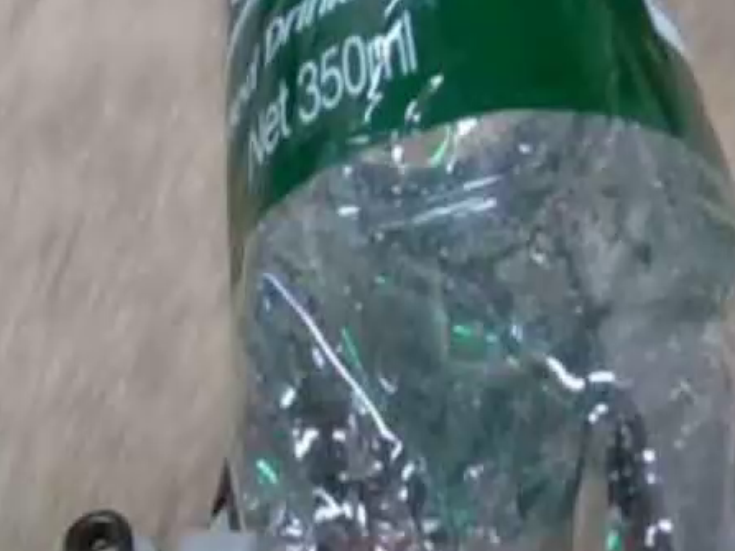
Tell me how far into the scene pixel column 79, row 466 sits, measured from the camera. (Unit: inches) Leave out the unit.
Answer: 6.0
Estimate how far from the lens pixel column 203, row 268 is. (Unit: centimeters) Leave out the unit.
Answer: 17.8
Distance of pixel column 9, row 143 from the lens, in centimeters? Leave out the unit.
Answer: 19.0
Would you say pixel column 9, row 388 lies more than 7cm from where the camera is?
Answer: yes
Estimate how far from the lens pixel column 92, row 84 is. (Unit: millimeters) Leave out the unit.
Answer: 202
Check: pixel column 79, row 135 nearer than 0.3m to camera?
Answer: yes
